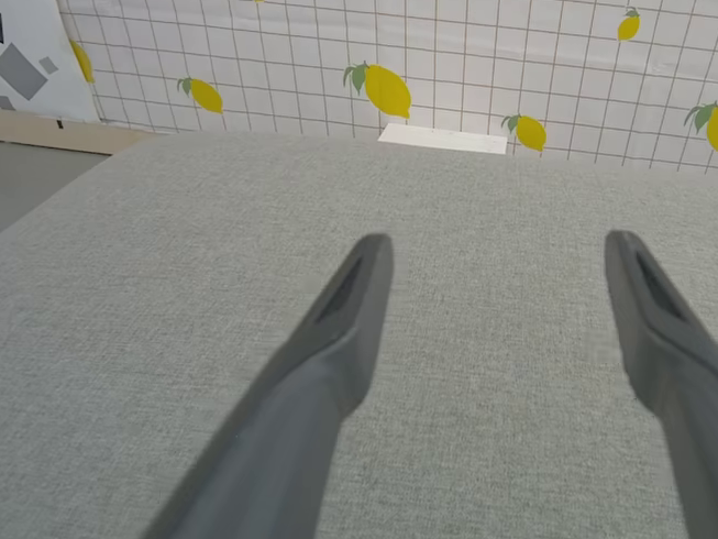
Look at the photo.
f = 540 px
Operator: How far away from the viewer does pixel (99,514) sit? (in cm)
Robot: Looks like 21.9 cm.
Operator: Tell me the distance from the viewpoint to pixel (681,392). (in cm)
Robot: I'd estimate 6.7 cm.
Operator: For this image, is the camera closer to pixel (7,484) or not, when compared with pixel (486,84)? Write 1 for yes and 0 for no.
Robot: 1
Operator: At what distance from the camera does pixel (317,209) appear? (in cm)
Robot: Somewhere near 35.4 cm.
